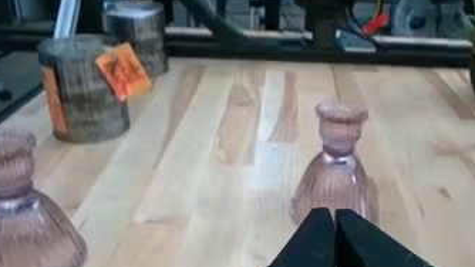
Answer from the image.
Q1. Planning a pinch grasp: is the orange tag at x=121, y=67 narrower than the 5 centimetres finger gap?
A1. yes

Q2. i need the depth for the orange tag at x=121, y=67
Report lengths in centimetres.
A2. approx. 44.6 centimetres

